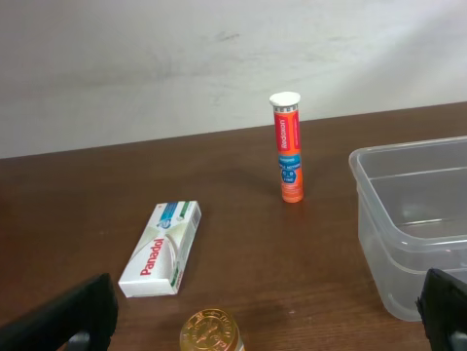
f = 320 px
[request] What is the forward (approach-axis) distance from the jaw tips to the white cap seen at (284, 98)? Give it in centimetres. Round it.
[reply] Approximately 27 centimetres.
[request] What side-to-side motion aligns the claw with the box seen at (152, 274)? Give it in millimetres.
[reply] Left 111 millimetres.
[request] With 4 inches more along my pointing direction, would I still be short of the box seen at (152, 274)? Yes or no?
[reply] Yes.
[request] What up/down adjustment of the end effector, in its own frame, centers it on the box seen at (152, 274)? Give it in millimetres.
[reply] Down 140 millimetres.
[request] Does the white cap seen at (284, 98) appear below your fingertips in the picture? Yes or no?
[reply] No.
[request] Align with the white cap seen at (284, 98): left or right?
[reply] Right.
